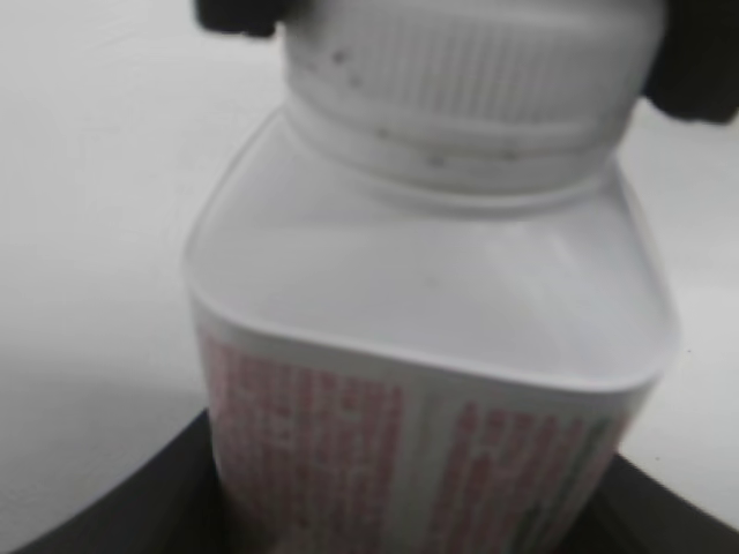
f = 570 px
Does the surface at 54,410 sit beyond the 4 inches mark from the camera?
yes

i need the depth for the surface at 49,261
I'd estimate 6.9 inches.

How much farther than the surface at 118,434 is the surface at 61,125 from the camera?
I'd say 4.2 inches.

